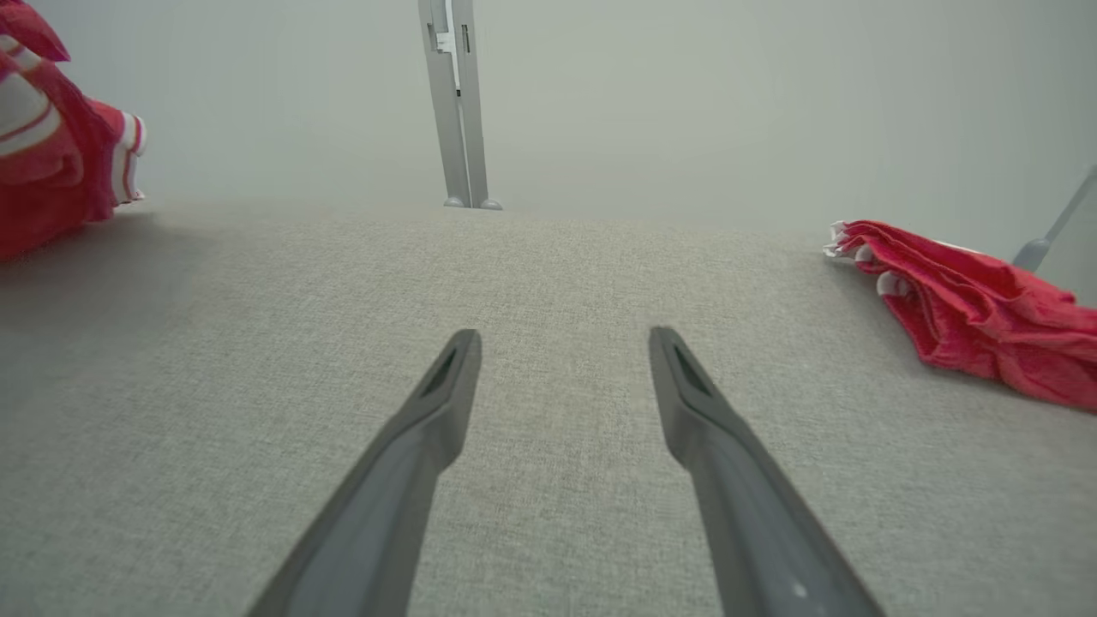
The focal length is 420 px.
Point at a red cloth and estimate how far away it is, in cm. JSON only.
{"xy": [996, 324], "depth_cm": 19.3}
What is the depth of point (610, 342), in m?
0.241
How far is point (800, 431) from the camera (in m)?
0.196
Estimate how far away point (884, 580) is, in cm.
14.7
